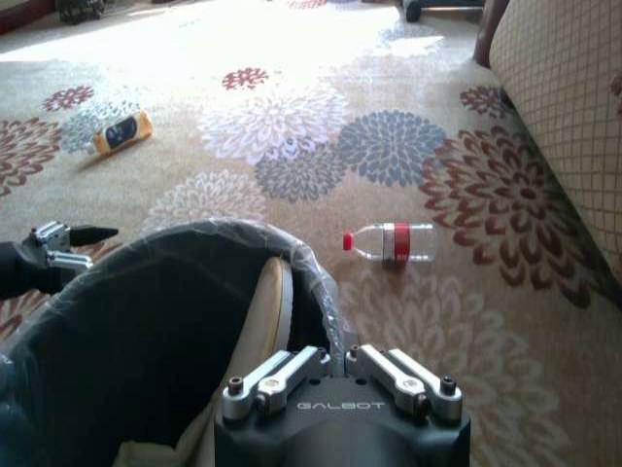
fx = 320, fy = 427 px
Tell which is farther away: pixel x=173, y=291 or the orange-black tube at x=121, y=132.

The orange-black tube at x=121, y=132.

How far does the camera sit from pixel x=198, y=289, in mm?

259mm.

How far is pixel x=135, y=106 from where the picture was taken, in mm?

1328mm.

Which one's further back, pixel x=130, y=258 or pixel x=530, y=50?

Pixel x=530, y=50.

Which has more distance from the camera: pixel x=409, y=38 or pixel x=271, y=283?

Pixel x=409, y=38.

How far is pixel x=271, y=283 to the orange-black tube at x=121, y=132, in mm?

1120mm.

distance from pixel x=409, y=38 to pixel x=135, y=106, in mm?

1332mm.

